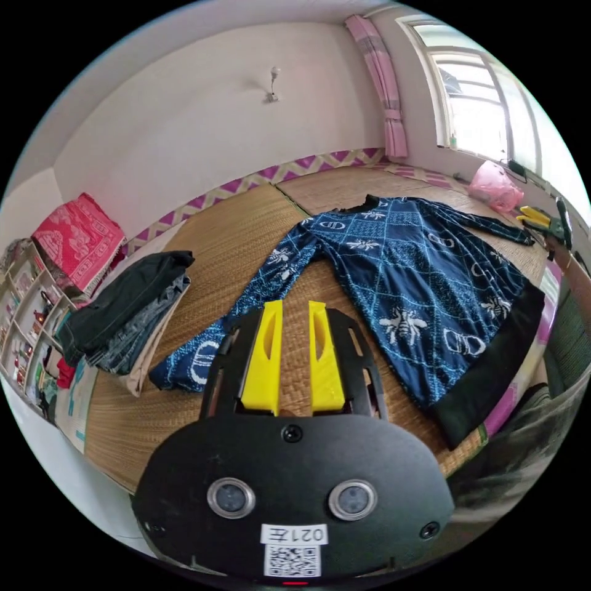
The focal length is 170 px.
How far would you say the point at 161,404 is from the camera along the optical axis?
0.749 ft

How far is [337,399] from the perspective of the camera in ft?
0.202

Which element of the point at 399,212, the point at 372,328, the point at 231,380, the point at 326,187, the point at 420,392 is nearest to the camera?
the point at 231,380

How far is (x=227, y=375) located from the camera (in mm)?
69

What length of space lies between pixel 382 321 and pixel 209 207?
5.439ft

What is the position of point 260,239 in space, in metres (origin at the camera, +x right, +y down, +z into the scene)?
(-0.134, -0.201, 0.556)

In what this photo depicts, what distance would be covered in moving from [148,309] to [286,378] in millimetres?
386

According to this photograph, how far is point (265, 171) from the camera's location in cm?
130.0

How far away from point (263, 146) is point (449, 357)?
1834mm

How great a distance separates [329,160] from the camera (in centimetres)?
137.8

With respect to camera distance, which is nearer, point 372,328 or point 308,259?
point 372,328

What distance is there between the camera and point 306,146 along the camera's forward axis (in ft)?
4.117

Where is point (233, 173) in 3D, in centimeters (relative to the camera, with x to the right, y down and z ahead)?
(-59.8, -111.7, 122.2)

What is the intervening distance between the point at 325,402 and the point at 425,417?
209 mm

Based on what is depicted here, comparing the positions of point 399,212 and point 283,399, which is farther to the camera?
point 399,212

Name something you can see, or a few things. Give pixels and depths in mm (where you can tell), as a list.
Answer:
- blue long sleeve [418, 277]: 312 mm
- straw mat [234, 246]: 566 mm
- red cloth [77, 237]

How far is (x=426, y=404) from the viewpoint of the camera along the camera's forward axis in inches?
6.04

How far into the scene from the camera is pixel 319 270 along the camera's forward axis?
38.4cm
